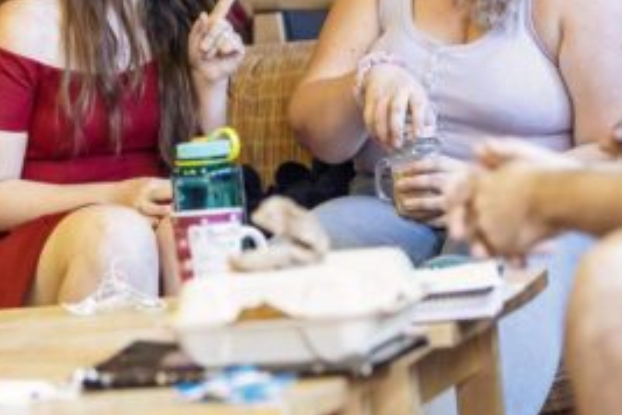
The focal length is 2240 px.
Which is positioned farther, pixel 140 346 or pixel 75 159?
pixel 75 159

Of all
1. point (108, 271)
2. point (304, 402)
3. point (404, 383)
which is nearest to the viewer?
point (304, 402)

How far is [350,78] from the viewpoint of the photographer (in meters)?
3.45

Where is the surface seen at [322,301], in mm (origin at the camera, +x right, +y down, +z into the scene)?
(11, 85, 2028)

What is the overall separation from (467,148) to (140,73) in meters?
0.56

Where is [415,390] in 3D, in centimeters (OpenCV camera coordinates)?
(11, 20, 245)

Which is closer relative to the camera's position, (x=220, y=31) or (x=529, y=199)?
(x=529, y=199)

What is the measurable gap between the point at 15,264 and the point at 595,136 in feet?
2.99

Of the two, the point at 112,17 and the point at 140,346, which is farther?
the point at 112,17

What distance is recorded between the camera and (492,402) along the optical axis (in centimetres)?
297

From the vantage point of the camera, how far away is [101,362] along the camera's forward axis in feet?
7.22

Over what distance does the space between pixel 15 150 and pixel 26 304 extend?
0.86ft

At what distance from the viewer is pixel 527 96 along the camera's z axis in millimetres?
3306

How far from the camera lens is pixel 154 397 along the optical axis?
1973 millimetres

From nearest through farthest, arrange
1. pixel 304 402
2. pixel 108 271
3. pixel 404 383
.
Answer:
pixel 304 402 < pixel 404 383 < pixel 108 271

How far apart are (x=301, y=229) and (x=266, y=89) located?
174 cm

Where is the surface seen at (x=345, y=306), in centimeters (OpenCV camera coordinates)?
(3, 9, 203)

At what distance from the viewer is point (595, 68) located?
3.26 metres

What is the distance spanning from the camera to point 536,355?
3099mm

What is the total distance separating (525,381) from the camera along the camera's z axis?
3099mm

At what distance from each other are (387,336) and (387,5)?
1455mm

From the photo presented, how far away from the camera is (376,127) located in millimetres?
3210

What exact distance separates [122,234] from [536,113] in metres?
0.64
